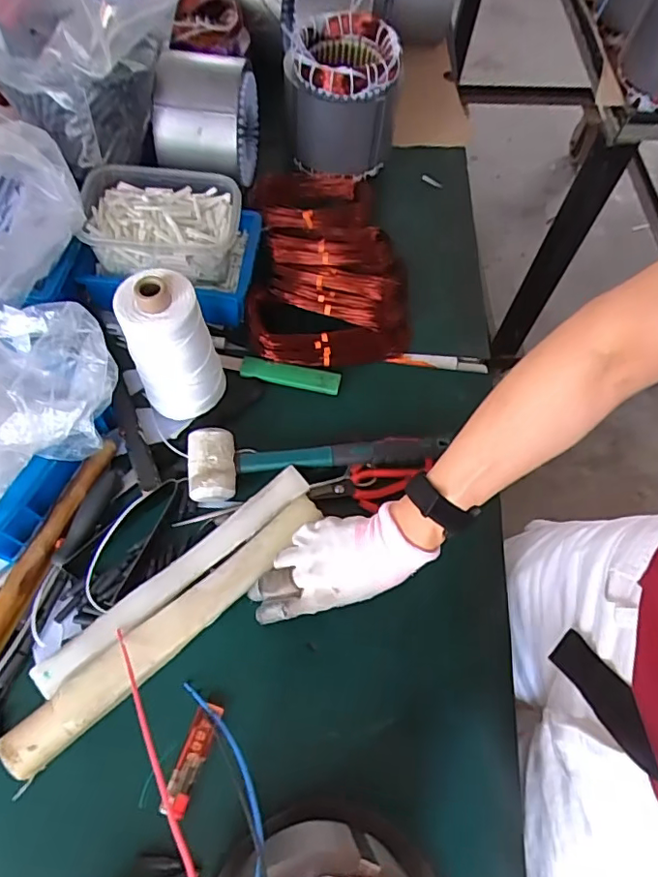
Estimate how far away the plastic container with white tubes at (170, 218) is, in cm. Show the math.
Endpoints: (81, 229), (239, 228)
Physical size ≈ 18.0 cm
Apparent size = √((239 - 81)² + (229 - 228)²) = 158 px
Focal length ≈ 540 px
Distance from the camera = focal length · physical size / apparent size = 540 · 18.0 / 158 = 61.5 cm
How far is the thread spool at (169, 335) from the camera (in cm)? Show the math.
Endpoints: (142, 271), (196, 418)
Physical size ≈ 15.8 cm
Apparent size = √((196 - 142)² + (418 - 271)²) = 157 px
Distance from the camera = focal length · physical size / apparent size = 540 · 15.8 / 157 = 54.3 cm
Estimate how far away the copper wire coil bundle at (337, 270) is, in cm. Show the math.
Endpoints: (327, 175), (327, 369)
Physical size ≈ 25.0 cm
Apparent size = 369 - 175 = 194 px
Distance from the camera = focal length · physical size / apparent size = 540 · 25.0 / 194 = 69.6 cm
